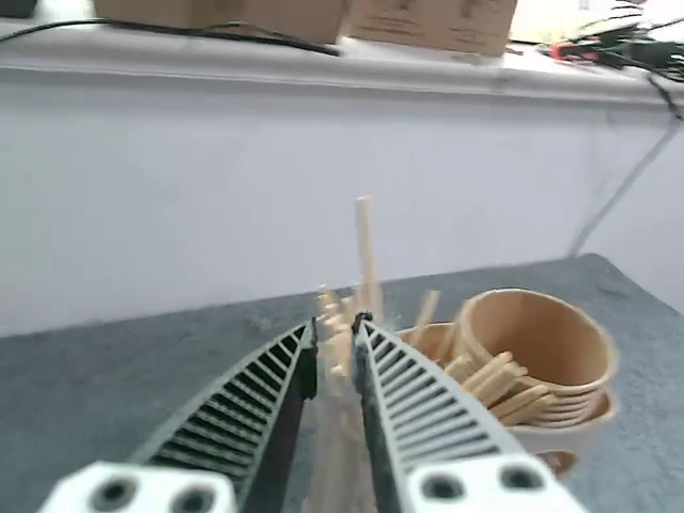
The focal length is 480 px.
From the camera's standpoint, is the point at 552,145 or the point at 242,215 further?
the point at 552,145

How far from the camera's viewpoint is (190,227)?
0.466 meters

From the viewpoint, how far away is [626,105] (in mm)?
612

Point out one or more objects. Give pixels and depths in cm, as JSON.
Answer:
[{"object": "cups", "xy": [533, 343], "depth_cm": 28.5}]

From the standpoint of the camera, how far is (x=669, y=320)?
612mm

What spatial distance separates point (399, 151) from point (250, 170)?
160 millimetres

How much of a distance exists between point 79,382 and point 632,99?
2.210ft

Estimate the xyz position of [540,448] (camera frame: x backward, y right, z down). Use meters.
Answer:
(-0.237, 0.097, 0.094)

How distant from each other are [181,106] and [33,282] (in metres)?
0.208

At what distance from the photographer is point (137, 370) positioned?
0.436 metres

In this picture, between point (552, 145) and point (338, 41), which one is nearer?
point (338, 41)

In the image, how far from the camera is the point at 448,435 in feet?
0.282

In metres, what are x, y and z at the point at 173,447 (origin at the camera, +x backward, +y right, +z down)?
(-0.085, -0.029, 0.034)

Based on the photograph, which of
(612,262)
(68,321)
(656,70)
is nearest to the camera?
(68,321)

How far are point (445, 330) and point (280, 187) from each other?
0.258 meters

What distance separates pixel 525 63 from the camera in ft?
1.703

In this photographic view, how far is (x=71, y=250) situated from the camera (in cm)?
43.2

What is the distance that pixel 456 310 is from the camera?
57.2 centimetres
